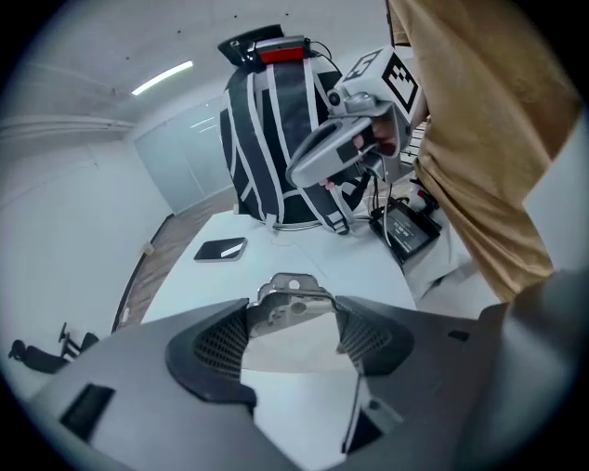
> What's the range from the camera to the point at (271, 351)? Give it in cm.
17 cm
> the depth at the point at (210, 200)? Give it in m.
3.70 m
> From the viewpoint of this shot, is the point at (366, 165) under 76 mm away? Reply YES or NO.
NO
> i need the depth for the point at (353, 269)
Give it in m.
0.25 m
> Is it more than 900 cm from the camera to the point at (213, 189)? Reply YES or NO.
NO
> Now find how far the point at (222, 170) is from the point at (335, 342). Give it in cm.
463 cm
